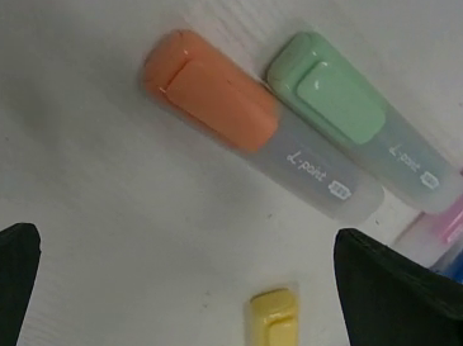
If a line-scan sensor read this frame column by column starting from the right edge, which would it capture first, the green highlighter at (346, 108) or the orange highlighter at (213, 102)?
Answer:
The green highlighter
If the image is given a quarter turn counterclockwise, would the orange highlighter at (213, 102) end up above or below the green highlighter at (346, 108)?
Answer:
Below
